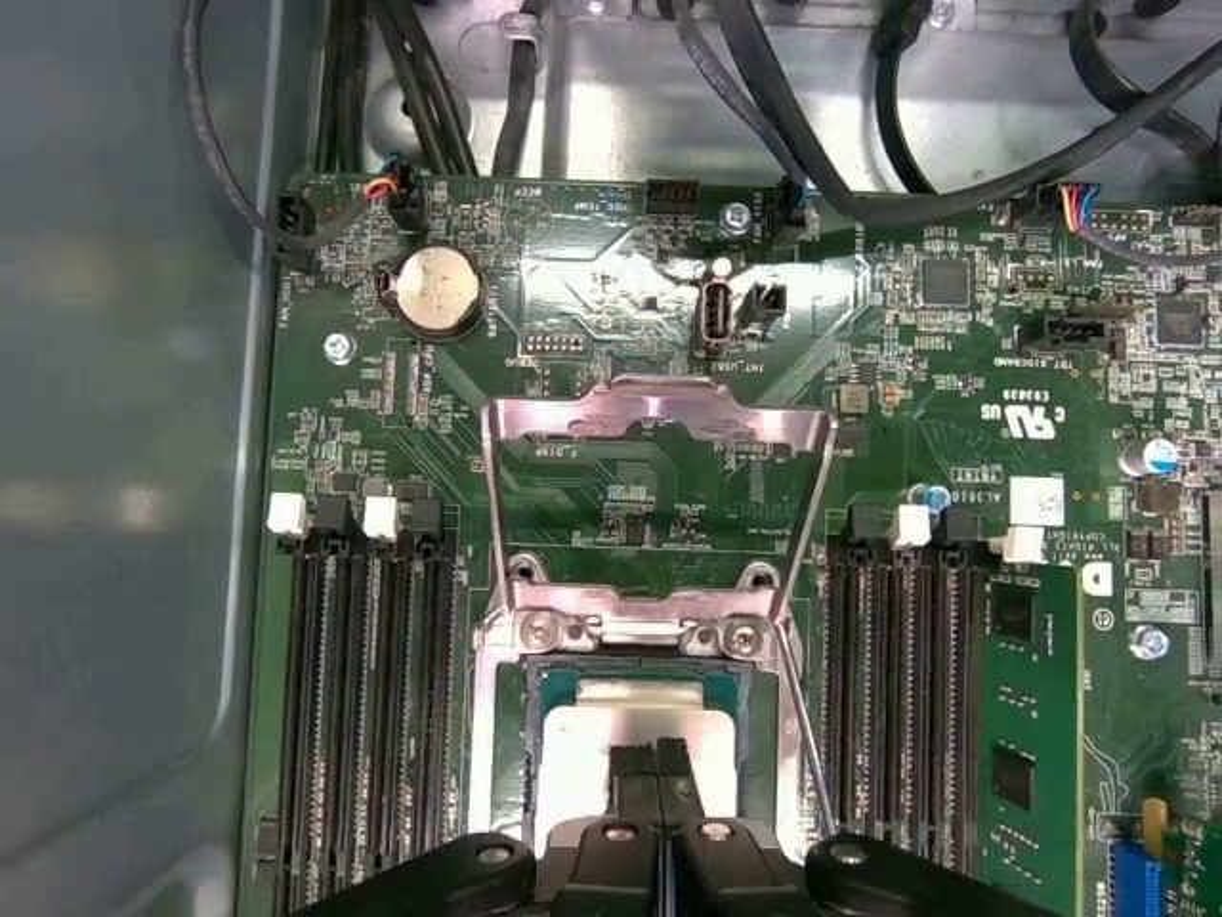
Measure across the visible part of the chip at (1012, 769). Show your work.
Real span ≈ 1.1 cm
Endpoints: (1012, 751), (1012, 803)
Span in pixels = 803 − 751 = 52 px
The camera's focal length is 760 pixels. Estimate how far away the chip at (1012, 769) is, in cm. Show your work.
Distance from the camera = focal length × real span ÷ span in pixels = 760 × 1.1 ÷ 52 = 16.1 cm
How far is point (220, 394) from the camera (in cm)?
16.4
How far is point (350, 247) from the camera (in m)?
0.184
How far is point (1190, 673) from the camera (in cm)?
17.7
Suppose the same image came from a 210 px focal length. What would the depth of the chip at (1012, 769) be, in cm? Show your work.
Distance from the camera = focal length × real span ÷ span in pixels = 210 × 1.1 ÷ 52 = 4.4 cm
